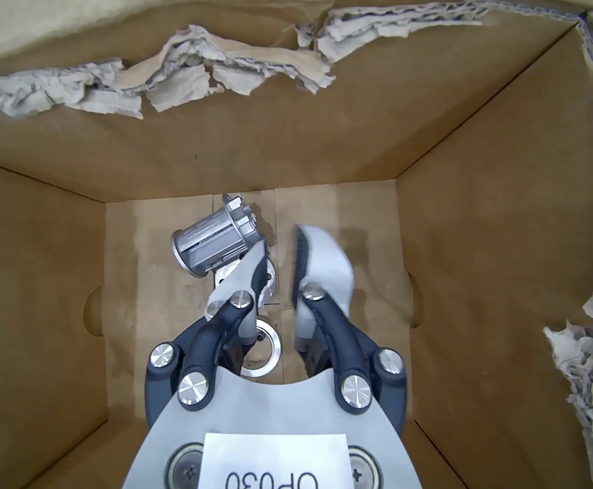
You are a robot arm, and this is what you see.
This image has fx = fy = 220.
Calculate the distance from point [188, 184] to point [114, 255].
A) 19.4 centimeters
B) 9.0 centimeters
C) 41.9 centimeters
C

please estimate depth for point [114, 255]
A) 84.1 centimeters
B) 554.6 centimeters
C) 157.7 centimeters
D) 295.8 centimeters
A

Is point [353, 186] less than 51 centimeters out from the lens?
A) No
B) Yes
A

